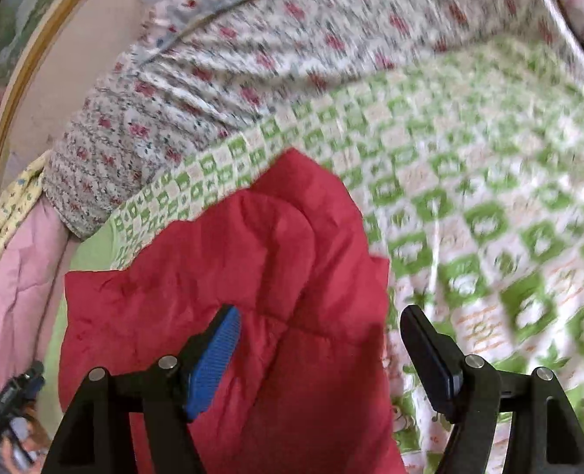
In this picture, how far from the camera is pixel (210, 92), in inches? Roughly 19.1 inches.
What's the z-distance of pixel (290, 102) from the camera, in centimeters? Roughly 51.4 centimeters.
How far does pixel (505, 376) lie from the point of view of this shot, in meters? Roughly 0.055 meters.
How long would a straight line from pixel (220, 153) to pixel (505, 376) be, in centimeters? Roughly 58.4 centimeters.
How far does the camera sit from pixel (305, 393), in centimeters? Roughly 12.7 centimeters.
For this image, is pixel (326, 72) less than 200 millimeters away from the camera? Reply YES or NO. NO.
